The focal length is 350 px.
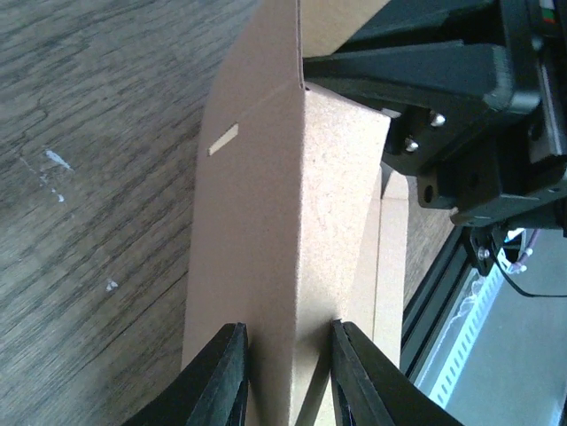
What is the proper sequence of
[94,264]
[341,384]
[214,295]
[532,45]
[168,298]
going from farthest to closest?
[168,298] > [94,264] > [214,295] > [532,45] > [341,384]

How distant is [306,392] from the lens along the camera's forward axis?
0.289 feet

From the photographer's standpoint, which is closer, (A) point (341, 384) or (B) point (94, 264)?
(A) point (341, 384)

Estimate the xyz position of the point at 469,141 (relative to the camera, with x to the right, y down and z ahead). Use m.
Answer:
(0.064, -0.026, 0.121)

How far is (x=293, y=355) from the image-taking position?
8.5 centimetres

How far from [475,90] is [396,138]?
0.05 m

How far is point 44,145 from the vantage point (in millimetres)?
153

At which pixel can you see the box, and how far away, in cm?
(292, 222), 8.7 cm

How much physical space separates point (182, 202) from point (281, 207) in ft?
0.38

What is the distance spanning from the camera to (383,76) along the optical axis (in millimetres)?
98

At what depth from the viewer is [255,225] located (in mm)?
106

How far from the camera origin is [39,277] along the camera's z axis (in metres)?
0.15

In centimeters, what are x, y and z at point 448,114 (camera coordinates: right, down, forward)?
(5.1, -3.2, 10.9)

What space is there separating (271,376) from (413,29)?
117 mm

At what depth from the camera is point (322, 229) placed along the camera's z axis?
8.8cm

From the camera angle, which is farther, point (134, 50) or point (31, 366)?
point (134, 50)

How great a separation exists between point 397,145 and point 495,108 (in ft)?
0.16

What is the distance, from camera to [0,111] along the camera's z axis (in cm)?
14.4
